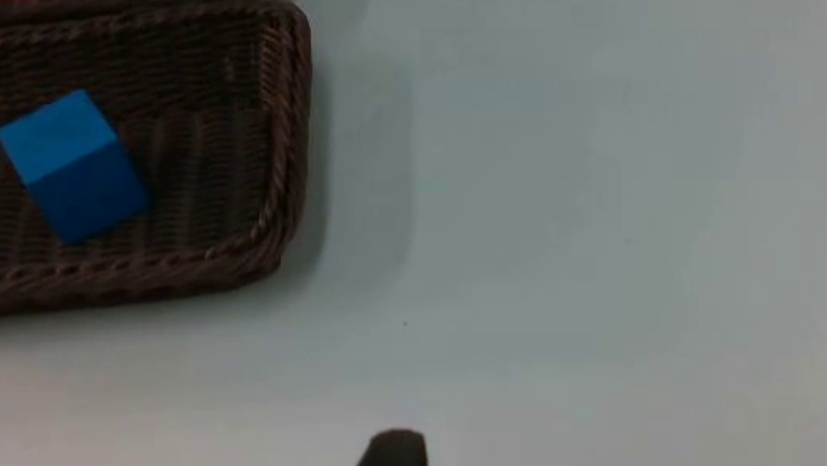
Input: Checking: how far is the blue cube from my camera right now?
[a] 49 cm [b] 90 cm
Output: a
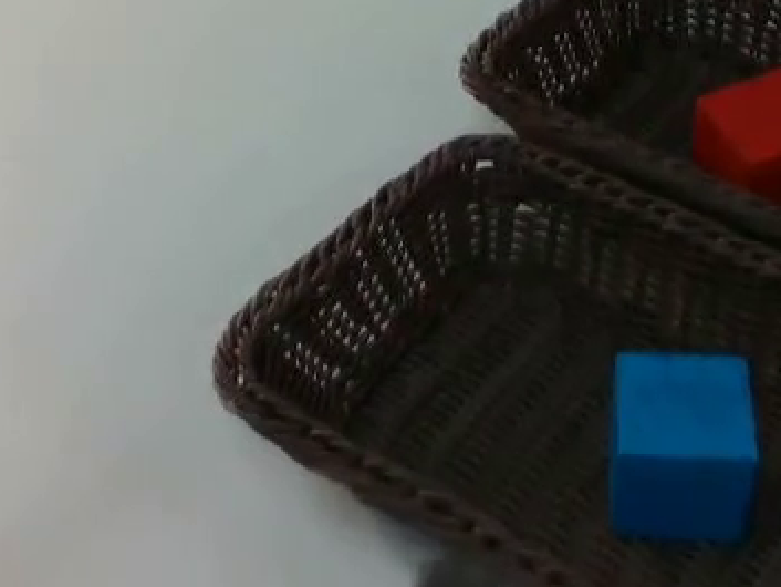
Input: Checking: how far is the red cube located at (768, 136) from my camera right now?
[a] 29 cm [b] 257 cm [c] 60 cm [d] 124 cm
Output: c
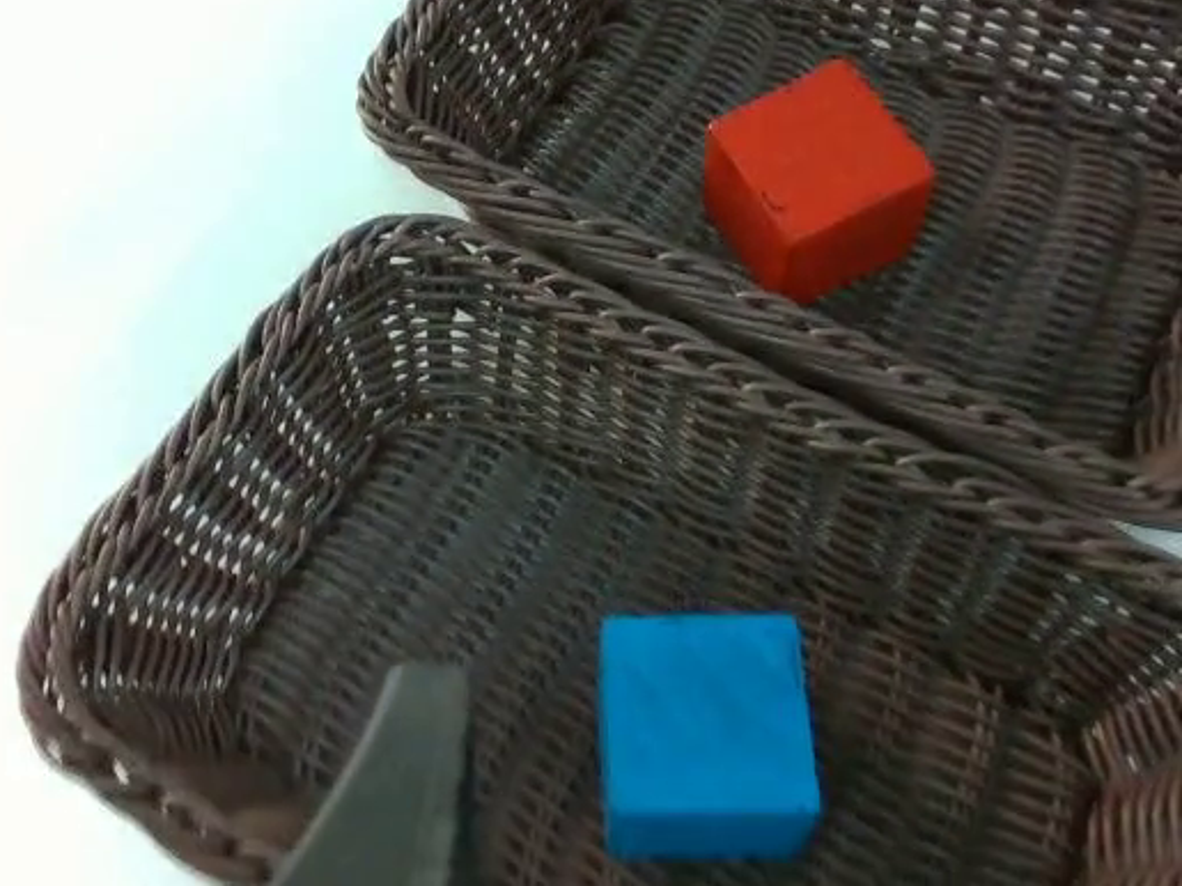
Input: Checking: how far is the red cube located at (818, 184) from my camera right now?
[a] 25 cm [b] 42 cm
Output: b
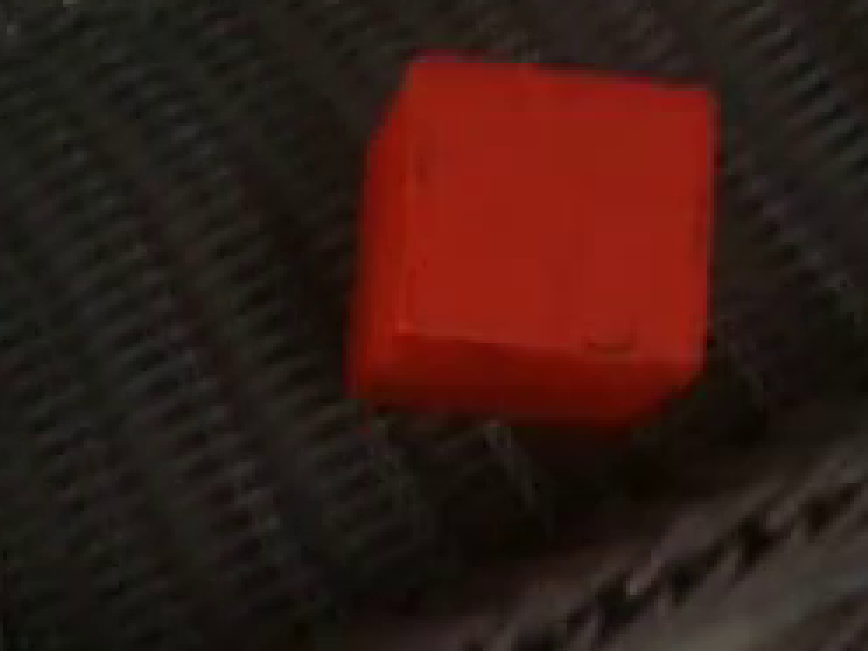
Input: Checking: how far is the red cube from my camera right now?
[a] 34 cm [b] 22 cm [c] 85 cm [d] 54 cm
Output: a
